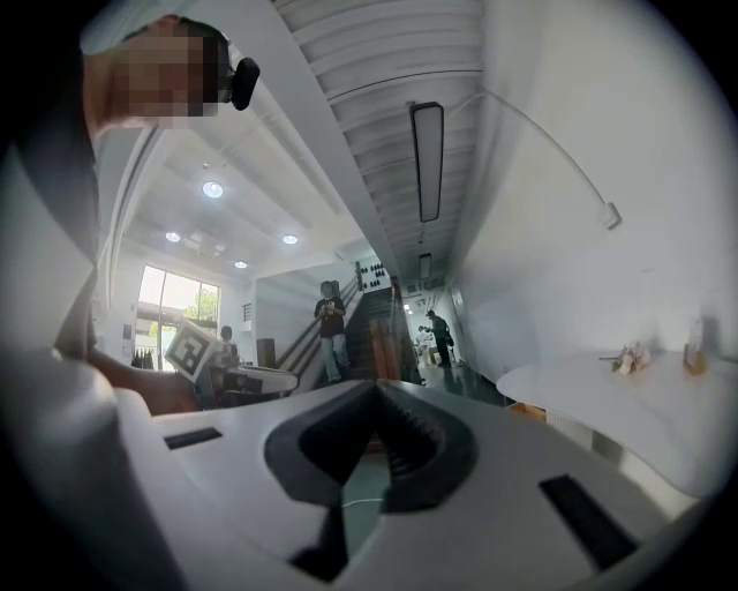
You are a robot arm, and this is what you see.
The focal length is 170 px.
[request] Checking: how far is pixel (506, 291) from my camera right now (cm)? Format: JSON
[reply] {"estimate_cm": 151.4}
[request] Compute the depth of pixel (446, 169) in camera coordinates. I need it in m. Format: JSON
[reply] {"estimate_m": 1.492}
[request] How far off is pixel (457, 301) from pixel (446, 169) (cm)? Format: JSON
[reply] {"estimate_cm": 294.1}
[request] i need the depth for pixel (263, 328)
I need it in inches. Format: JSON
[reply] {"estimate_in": 73.8}
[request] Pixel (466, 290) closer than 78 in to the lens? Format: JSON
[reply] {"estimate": false}
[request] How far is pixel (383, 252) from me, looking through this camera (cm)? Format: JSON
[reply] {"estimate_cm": 265.6}
